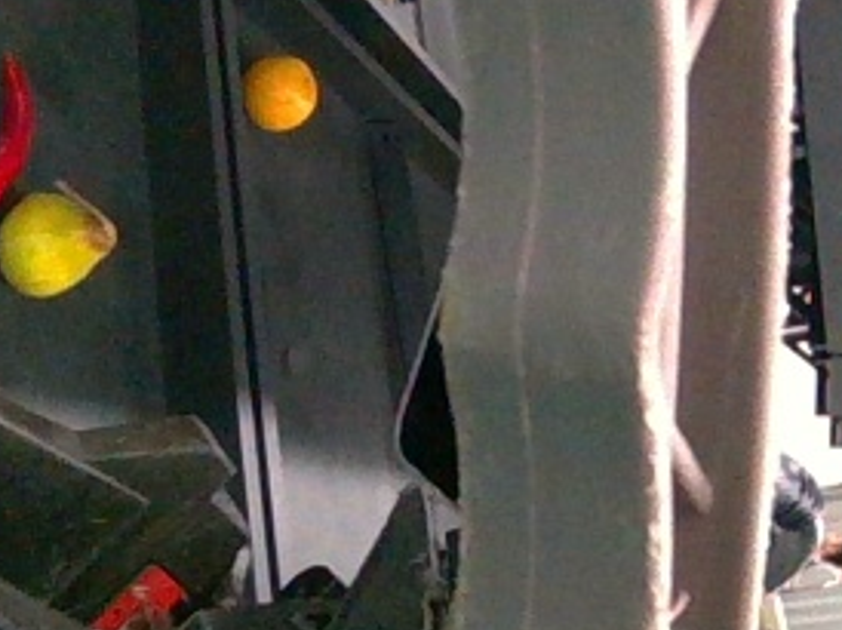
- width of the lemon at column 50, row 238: 7 cm
